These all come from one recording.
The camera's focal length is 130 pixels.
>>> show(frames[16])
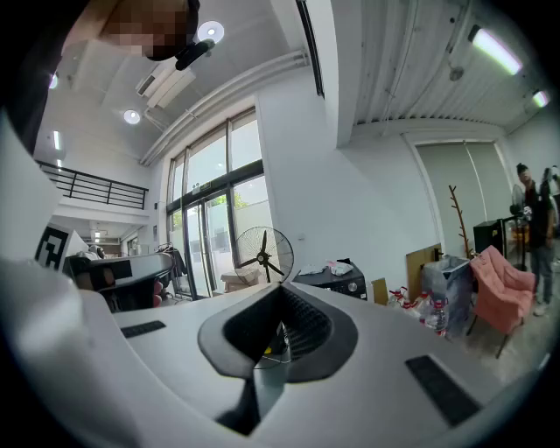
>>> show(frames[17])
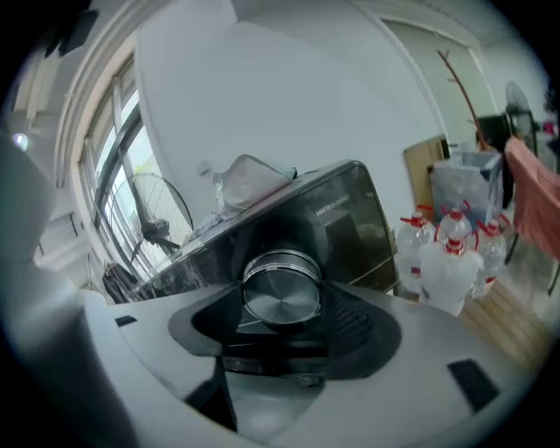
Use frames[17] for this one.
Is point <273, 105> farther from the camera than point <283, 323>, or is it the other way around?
point <273, 105>

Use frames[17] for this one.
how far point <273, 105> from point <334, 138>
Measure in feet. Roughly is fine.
2 ft

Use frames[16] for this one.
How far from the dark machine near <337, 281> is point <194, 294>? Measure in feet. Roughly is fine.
15 ft

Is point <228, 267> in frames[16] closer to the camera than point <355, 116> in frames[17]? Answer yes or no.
no

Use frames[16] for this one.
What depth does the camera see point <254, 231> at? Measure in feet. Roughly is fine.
7 ft

